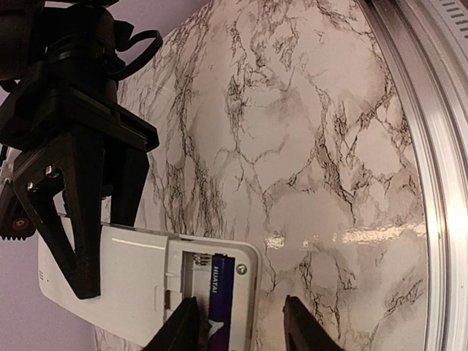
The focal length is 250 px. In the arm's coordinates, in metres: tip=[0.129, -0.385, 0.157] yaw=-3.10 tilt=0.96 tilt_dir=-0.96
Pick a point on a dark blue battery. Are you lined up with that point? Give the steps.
Dark blue battery: at (221, 288)
Where the gripper would land if lowered vertically: (241, 308)
Gap right in the picture ≈ 0.002 m
Gap up in the picture ≈ 0.010 m
Picture right, in the arm's axes = (cos(yaw), sin(yaw)) = (cos(-3.10), sin(-3.10)) = (-0.999, -0.042)
Picture up, in the arm's axes = (-sin(yaw), cos(yaw)) = (0.042, -0.999)
Move = gap right × picture right + gap up × picture up = 0.002 × (-0.999, -0.042) + 0.010 × (0.042, -0.999) = (-0.002, -0.010) m
Target = tip + move = (0.129, -0.385) + (-0.002, -0.010) = (0.127, -0.395) m
Length of the move = √((-0.002)² + (-0.010)²) = 0.010 m
Lined up (within 0.02 m)? 0.010 < 0.02, so yes
